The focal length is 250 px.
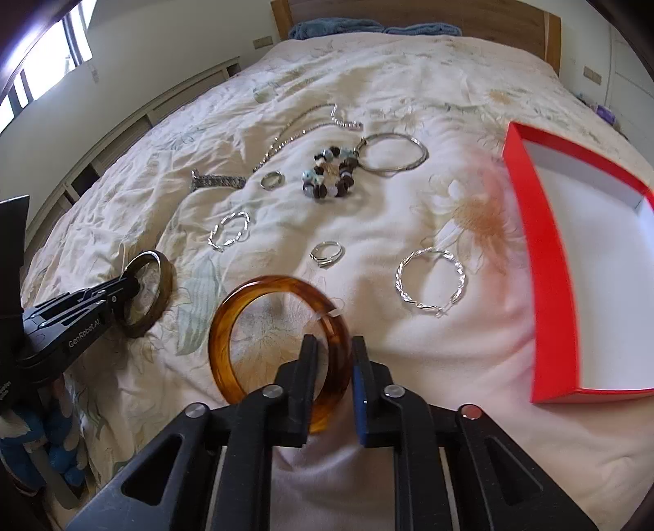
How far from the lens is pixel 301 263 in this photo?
0.514 ft

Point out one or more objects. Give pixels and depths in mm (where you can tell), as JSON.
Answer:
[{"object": "beaded bracelet", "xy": [331, 175]}, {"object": "bed", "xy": [429, 335], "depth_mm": 116}, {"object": "band ring", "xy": [272, 179]}, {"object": "twisted silver hoop", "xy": [430, 282]}, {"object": "red tray", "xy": [527, 228], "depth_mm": 122}, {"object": "thin silver bangle", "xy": [394, 153]}]

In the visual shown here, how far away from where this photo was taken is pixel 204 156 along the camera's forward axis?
9.29 inches

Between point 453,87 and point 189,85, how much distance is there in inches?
67.69

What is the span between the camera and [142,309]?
15.8 centimetres

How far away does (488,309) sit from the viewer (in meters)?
0.114

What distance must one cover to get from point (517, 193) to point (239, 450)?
20.7 centimetres

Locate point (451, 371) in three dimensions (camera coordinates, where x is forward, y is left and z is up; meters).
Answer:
(0.104, -0.056, -0.043)

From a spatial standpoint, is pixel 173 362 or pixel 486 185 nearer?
pixel 173 362

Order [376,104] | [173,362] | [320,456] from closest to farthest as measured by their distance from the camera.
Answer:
[320,456], [173,362], [376,104]

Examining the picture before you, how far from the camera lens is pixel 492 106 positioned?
240 millimetres

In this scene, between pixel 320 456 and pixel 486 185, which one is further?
pixel 486 185

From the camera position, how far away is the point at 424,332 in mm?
117

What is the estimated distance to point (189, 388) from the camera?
11.6 cm

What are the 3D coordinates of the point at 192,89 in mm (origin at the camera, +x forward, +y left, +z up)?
(1144, 953, 1286)

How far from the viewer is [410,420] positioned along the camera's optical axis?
61mm

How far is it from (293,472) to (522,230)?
193 millimetres

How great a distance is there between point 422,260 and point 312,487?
0.129 meters
